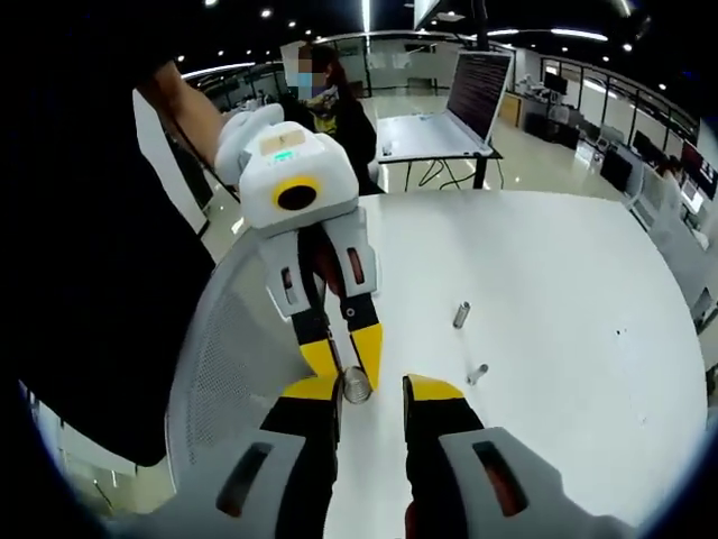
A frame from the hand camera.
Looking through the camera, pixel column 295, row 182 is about 0.111 metres away.
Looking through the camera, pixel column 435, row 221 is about 0.512 metres away.
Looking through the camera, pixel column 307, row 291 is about 0.161 metres away.
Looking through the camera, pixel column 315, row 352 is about 0.150 metres away.
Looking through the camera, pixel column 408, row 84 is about 4.073 metres away.
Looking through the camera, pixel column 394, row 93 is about 4.349 metres away.
